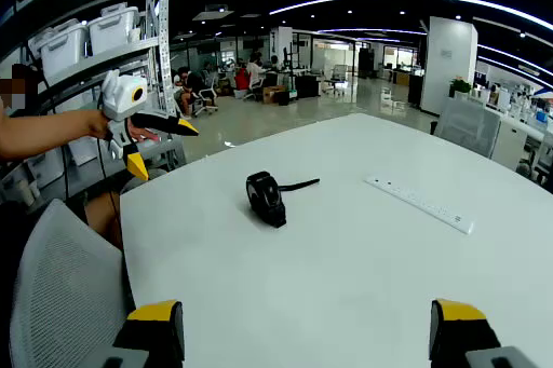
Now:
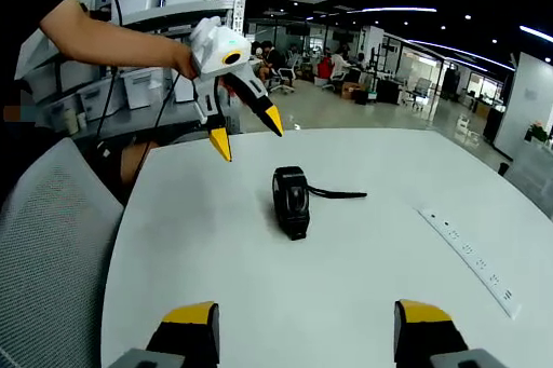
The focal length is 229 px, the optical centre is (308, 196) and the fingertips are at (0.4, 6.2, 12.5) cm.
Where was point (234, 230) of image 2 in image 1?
[225, 237]
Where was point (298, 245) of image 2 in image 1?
[281, 235]
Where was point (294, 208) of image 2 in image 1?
[272, 202]
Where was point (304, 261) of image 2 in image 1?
[288, 248]
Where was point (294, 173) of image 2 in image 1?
[263, 176]
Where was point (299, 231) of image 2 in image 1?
[281, 218]
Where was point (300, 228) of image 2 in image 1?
[280, 216]
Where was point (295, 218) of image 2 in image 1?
[274, 209]
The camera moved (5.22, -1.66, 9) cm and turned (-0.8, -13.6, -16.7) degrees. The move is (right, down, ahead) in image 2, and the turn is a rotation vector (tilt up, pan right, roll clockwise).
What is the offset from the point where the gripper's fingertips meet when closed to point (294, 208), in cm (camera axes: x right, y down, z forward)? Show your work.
In image 1: (272, 202)
Lens distortion: small
Without the rotation = (272, 202) rotated by (0.8, 13.6, 16.7) degrees = (326, 196)
Disparity in x = 326 - 294 = 32 px
Pixels from centre = 326 - 308 = 18 px
Depth = (focal length * move right - pixels from centre * move ahead) / disparity = (229 * 5.22 - 18 * 9) / 32 = (1195.38 - 162) / 32 = 1033.38 / 32 = 32.3 cm
Right of the camera = (x - centre x) * depth / focal length = (294 - 308) * 32.3 / 229 = -2.0 cm
Down from the camera = (y - centre y) * depth / focal length = (208 - 196) * 32.3 / 229 = 1.7 cm
Offset = (right, down, depth) - fingertips = (-2.0, 1.7, 32.3) - (0.4, 6.2, 12.5) = (-2.4, -4.5, 19.8) cm
Between the fingers? no
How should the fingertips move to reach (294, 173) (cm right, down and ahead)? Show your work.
In image 1: (263, 176)
Lens distortion: small
Without the rotation = (263, 176) rotated by (0.8, 13.6, 16.7) degrees = (325, 169)
Disparity in x = 325 - 294 = 31 px
Pixels from centre = 325 - 308 = 17 px
Depth = (focal length * move right - pixels from centre * move ahead) / disparity = (229 * 5.22 - 17 * 9) / 31 = (1195.38 - 153) / 31 = 1042.38 / 31 = 33.6 cm
Right of the camera = (x - centre x) * depth / focal length = (294 - 308) * 33.6 / 229 = -2.1 cm
Down from the camera = (y - centre y) * depth / focal length = (173 - 196) * 33.6 / 229 = -3.4 cm
Offset = (right, down, depth) - fingertips = (-2.1, -3.4, 33.6) - (0.4, 6.2, 12.5) = (-2.5, -9.6, 21.1) cm
Between the fingers? no
